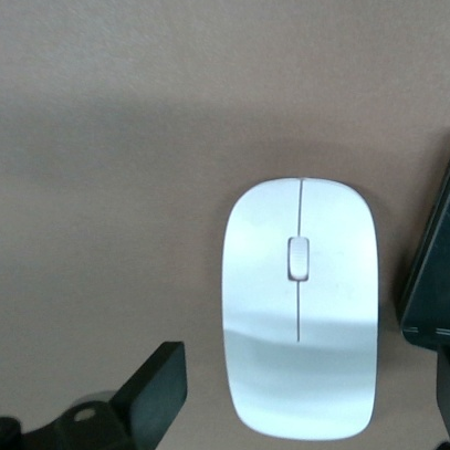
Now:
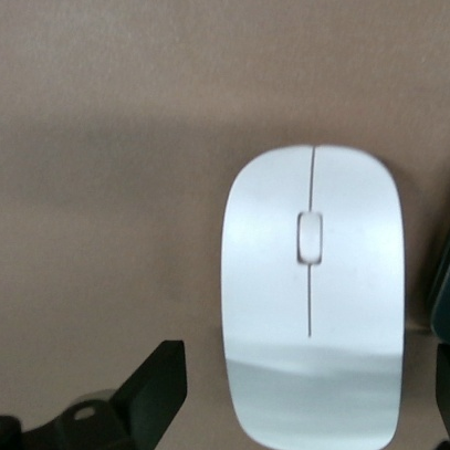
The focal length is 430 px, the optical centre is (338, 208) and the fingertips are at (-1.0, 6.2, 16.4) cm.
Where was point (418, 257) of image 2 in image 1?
[390, 269]
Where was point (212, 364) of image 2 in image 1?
[212, 363]
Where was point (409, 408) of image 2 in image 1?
[382, 396]
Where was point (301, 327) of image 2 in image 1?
[291, 333]
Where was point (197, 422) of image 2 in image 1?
[197, 413]
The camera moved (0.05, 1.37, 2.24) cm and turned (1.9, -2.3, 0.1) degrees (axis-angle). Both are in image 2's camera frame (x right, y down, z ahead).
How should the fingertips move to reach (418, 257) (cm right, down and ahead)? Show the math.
Match in image 1: (390, 269)
Lens distortion: small
Without the rotation = (390, 269) rotated by (-1.9, 2.3, -0.1) degrees = (408, 284)
Parallax in y = 284 - 257 = 27 px
Pixels from centre = 284 - 208 = 76 px
Depth = (focal length × move down - pixels from centre × move ahead) / parallax = (430 × 1.37 - 76 × 2.24) / 27 = (589.1 - 170.24) / 27 = 418.86 / 27 = 15.5 cm
Right of the camera = (x - centre x) × depth / focal length = (418 - 338) × 15.5 / 430 = 2.9 cm
Down from the camera = (y - centre y) × depth / focal length = (257 - 208) × 15.5 / 430 = 1.8 cm
From the fingertips = (right, down, depth) - fingertips = (2.9, 1.8, 15.5) - (-1.0, 6.2, 16.4) = (3.9, -4.4, -0.9) cm
Between the fingers? no
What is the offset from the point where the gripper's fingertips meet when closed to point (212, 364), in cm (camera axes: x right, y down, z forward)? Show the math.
Match in image 1: (212, 363)
Lens distortion: small
Without the rotation = (212, 363) rotated by (-1.9, 2.3, -0.1) degrees = (229, 378)
Parallax in x = 229 - 212 = 17 px
Pixels from centre = 229 - 338 = -109 px
Depth = (focal length × move right - pixels from centre × move ahead) / parallax = (430 × 0.05 - (-109) × 2.24) / 17 = (21.5 - (-244.16)) / 17 = 265.66 / 17 = 15.6 cm
Right of the camera = (x - centre x) × depth / focal length = (212 - 338) × 15.6 / 430 = -4.6 cm
Down from the camera = (y - centre y) × depth / focal length = (364 - 208) × 15.6 / 430 = 5.7 cm
From the fingertips = (right, down, depth) - fingertips = (-4.6, 5.7, 15.6) - (-1.0, 6.2, 16.4) = (-3.6, -0.5, -0.8) cm
Between the fingers? maybe
